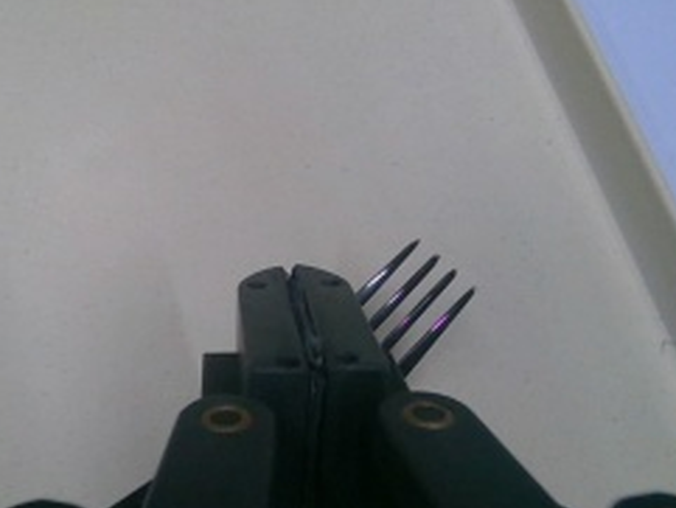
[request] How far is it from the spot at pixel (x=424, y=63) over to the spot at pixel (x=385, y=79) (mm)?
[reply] Around 13 mm, point to point.
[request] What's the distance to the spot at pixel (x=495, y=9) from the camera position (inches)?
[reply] The depth is 7.7 in.
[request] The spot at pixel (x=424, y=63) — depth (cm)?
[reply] 18.6 cm from the camera.
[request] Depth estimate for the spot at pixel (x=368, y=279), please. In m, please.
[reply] It's roughly 0.162 m from the lens.
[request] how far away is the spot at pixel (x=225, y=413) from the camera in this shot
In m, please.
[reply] The spot at pixel (x=225, y=413) sits about 0.070 m away.
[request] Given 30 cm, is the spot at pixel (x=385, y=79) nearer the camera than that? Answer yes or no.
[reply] yes
